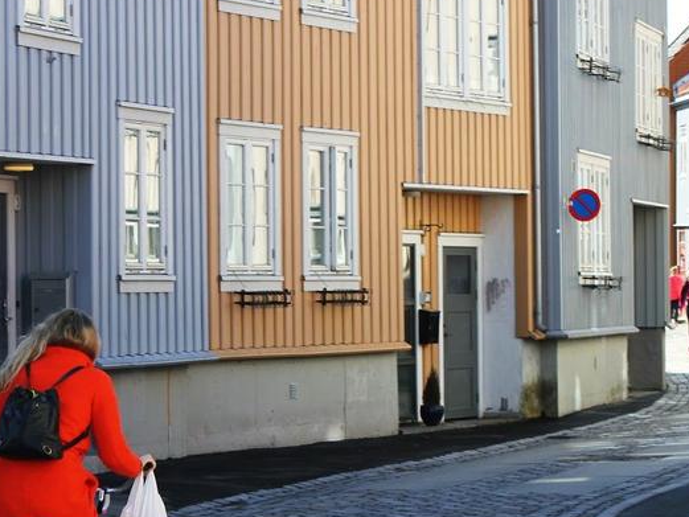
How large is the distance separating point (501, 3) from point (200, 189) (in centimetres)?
825

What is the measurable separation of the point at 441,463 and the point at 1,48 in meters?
6.80

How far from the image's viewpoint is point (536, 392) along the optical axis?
29.7m

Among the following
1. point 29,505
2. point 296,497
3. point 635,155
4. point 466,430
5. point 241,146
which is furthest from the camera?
point 635,155

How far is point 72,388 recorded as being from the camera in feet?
25.7

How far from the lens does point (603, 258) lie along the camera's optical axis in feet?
107

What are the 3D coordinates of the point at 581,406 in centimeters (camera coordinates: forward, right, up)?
(3138, 356, -223)

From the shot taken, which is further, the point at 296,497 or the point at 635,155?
the point at 635,155

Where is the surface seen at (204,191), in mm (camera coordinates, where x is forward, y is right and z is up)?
(21807, -1463, 703)

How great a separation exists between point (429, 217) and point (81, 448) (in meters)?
20.2

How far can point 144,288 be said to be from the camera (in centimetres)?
2050

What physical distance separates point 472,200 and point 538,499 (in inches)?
458

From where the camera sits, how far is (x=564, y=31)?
29909 mm

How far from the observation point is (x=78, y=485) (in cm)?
778

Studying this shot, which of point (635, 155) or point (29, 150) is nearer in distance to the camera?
point (29, 150)

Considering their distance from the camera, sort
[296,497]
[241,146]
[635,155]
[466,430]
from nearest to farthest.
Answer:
[296,497] < [241,146] < [466,430] < [635,155]

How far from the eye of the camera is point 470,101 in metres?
27.6

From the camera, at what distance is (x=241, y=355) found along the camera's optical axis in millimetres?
22313

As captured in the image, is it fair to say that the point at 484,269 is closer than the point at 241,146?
No

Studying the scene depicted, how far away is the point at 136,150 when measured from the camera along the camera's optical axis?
2052cm

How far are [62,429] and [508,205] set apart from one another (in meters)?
21.9

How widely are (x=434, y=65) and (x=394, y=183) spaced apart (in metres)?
1.93

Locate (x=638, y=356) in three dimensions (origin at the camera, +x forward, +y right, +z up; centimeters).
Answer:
(3670, 516, -172)
